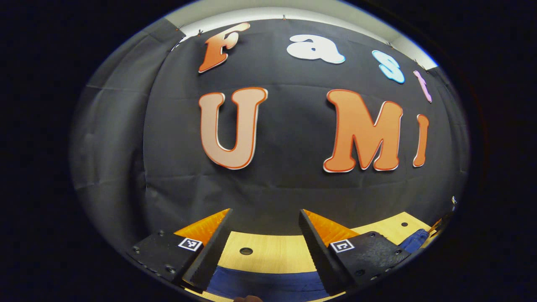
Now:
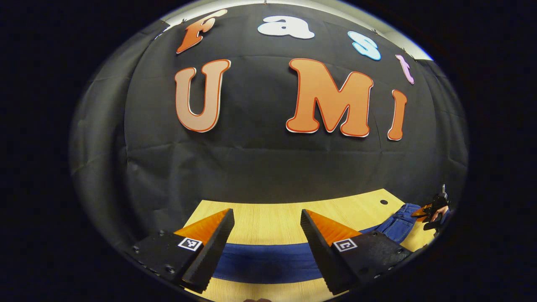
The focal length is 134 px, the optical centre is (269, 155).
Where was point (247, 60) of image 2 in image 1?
[282, 89]
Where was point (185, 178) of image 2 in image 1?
[208, 210]
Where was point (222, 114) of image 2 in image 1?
[256, 151]
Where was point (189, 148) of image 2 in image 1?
[216, 182]
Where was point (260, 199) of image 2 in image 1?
[287, 234]
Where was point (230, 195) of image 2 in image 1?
[257, 229]
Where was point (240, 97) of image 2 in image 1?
[277, 133]
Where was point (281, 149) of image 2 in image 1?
[316, 188]
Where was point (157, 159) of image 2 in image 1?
[178, 189]
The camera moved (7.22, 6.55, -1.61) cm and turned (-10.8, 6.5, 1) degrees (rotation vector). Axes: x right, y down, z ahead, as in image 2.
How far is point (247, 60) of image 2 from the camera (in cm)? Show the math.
In image 1: (282, 89)
Lens distortion: too large to triangulate
Depth by eye ≈ 33.1 cm
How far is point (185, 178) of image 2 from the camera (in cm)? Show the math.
In image 1: (208, 210)
Lens distortion: too large to triangulate
Depth by eye ≈ 54.1 cm
